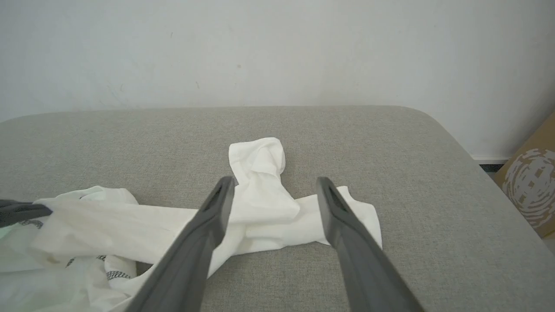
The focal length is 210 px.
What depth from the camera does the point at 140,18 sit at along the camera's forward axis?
1.564ft

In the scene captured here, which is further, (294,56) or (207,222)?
(294,56)

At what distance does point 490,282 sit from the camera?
0.200 meters

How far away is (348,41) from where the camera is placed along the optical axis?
1.645 feet

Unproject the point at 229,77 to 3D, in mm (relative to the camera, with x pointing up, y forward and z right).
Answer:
(210, 571, -126)

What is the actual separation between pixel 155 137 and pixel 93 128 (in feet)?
0.505

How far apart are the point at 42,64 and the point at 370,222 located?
2.898ft

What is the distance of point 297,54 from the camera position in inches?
20.66

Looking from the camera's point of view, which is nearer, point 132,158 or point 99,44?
point 132,158

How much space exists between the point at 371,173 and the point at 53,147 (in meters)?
0.545

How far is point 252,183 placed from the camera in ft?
0.830

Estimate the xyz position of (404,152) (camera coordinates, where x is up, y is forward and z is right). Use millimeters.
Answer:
(6, 348, 211)

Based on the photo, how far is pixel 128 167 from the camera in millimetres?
318

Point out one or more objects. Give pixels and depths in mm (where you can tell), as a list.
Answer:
- garment (130, 234): 208 mm
- pale wall (277, 52): 523 mm
- cardboard box (529, 182)

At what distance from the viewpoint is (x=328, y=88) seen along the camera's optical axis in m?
0.585

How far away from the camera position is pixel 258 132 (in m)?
0.386

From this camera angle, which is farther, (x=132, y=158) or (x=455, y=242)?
(x=132, y=158)

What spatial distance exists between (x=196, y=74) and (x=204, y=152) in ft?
1.065
